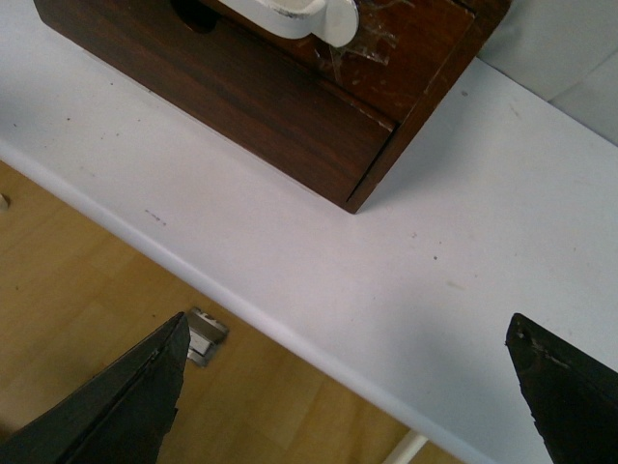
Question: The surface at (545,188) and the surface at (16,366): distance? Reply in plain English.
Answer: My estimate is 1089 millimetres.

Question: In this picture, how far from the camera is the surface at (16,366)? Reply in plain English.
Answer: I'd say 865 millimetres.

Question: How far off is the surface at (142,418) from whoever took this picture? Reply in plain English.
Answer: 76 millimetres, roughly.

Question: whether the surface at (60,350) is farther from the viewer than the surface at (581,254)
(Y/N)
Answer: Y

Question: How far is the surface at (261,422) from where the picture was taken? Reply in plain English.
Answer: Roughly 948 millimetres from the viewpoint.

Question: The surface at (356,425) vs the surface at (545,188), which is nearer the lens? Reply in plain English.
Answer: Looks like the surface at (545,188).

